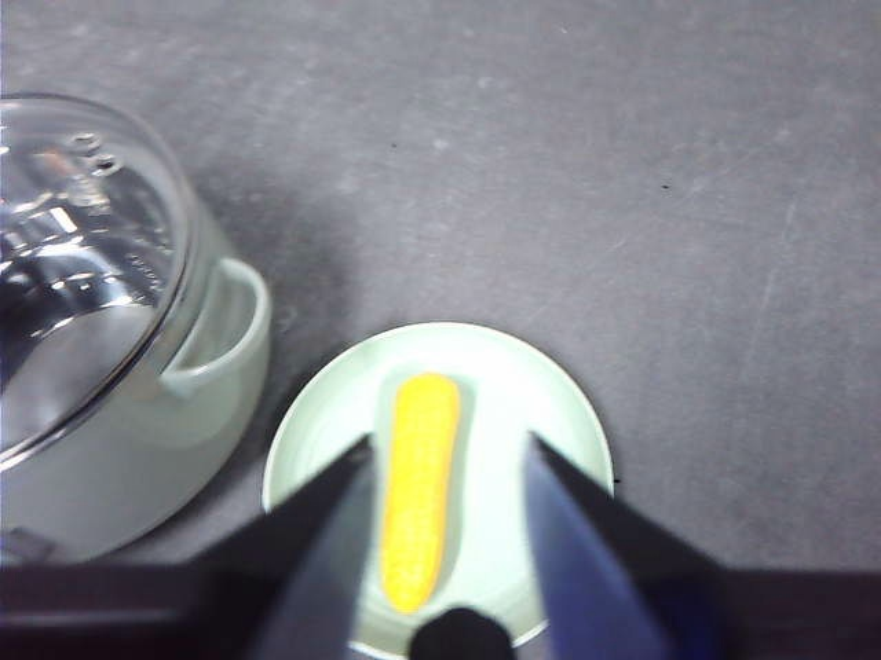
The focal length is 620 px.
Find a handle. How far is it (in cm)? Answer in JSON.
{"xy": [182, 378], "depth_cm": 28.8}
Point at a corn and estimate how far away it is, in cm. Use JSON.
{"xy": [427, 406], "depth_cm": 36.5}
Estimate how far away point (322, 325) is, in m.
0.444
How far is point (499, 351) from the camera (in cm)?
40.5
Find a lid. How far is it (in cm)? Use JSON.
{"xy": [92, 191], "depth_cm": 37.3}
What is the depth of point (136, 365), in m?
0.274
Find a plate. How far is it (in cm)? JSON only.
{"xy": [515, 391], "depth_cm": 40.2}
